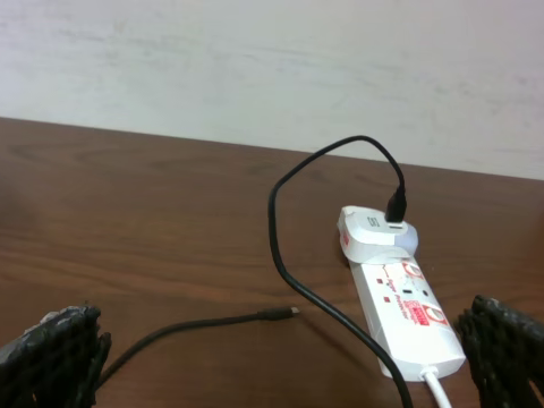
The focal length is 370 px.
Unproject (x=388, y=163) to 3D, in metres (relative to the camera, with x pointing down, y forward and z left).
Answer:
(-0.068, 0.619, -0.196)

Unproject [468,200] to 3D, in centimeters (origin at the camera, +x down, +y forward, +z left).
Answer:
(-0.6, 54.2, -29.1)

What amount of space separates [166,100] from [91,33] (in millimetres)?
134

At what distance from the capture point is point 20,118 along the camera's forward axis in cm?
58.5

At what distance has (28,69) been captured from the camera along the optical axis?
546 millimetres

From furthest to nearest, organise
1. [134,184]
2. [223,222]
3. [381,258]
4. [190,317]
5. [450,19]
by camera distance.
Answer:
[450,19] → [134,184] → [223,222] → [381,258] → [190,317]

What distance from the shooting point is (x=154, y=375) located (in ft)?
0.839

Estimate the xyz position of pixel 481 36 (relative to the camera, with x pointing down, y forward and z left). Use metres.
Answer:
(-0.240, 0.523, -0.301)

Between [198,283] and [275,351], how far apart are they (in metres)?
0.095

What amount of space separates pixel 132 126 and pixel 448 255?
496 millimetres

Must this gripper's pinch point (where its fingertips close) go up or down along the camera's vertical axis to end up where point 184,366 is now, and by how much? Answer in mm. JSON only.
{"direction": "down", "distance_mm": 83}

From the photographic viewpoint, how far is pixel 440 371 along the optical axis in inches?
10.38

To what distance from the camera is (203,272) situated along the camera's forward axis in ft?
1.139

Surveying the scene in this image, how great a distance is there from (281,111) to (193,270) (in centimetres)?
32.1

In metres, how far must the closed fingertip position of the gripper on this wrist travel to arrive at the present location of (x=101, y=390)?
0.206

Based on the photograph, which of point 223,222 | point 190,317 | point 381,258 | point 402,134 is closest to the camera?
point 190,317

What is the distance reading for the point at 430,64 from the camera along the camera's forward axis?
0.541 meters

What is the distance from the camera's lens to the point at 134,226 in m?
0.394

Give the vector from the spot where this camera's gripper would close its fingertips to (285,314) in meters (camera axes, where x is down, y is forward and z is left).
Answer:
(0.058, 0.214, -0.011)

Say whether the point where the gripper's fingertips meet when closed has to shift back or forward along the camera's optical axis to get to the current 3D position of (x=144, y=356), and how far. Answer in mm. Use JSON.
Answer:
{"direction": "forward", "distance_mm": 172}

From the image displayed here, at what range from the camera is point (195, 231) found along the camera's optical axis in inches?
15.68

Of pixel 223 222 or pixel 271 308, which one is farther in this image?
pixel 223 222

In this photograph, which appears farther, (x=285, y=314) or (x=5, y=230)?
(x=5, y=230)

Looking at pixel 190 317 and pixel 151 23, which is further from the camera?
pixel 151 23

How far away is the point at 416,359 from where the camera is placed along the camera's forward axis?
0.871 feet

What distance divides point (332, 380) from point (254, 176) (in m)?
0.311

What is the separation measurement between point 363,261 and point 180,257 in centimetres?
17.7
